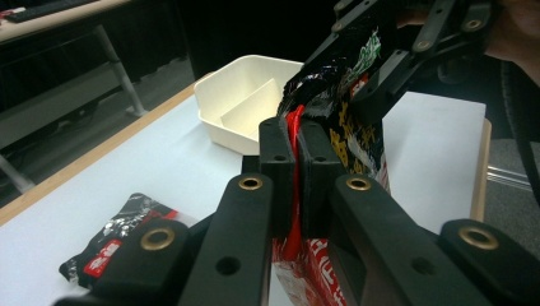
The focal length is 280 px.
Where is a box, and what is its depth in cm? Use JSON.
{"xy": [250, 102], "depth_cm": 42.3}
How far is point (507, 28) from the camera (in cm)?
18.7
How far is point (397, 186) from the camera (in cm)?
33.2
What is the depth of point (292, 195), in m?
0.091
